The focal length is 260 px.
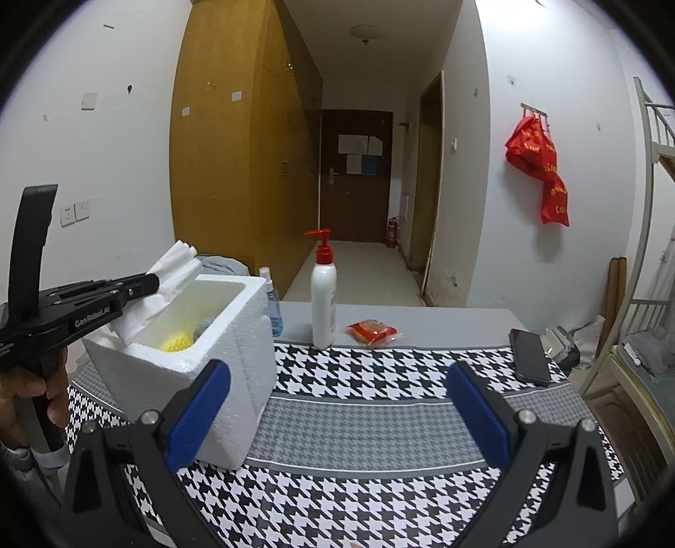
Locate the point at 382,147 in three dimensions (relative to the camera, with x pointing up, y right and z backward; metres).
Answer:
(2.042, 0.646, -3.349)

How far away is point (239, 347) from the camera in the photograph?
0.754ft

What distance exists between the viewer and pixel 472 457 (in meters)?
0.233

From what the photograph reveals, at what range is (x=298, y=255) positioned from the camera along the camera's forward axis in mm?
2702

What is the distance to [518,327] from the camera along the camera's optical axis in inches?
19.51

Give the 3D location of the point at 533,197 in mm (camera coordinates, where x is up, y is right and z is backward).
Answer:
(500, 1084, -1068)

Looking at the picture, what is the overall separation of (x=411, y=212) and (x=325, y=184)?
1.476 meters

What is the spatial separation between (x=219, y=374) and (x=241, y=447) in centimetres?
19.0

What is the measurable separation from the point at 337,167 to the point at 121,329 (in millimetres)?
3831

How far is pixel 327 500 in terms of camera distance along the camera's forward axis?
19.9cm

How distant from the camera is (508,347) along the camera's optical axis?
16.93 inches

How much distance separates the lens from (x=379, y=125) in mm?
3212

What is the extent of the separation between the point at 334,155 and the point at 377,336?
11.927 ft

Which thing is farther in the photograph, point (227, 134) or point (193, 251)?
point (227, 134)

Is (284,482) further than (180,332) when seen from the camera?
No

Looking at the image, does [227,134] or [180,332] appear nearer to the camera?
[180,332]

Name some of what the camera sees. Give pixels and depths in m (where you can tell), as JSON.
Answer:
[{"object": "tissue", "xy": [177, 270], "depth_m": 0.222}, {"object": "small blue spray bottle", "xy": [272, 308]}, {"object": "black phone", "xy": [530, 356], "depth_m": 0.379}, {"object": "red snack packet", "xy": [371, 331], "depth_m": 0.454}, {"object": "foam box", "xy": [236, 363], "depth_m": 0.224}, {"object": "houndstooth tablecloth", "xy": [359, 443], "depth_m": 0.270}]

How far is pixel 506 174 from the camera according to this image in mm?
1050
